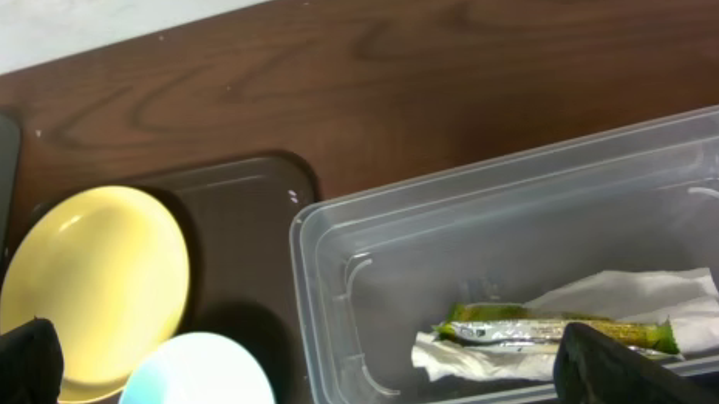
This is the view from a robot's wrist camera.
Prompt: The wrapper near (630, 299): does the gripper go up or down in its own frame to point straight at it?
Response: Down

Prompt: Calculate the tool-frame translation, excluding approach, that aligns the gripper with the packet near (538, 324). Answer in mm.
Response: Right: 147 mm, then down: 140 mm

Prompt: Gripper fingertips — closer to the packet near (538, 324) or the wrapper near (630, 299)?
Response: The packet

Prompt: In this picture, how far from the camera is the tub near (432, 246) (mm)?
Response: 386 mm

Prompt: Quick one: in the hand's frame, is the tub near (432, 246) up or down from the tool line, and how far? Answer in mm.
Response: Down: 134 mm

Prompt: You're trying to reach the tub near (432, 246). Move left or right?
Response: Right

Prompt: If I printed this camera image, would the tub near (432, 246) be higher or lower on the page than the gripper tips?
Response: Higher

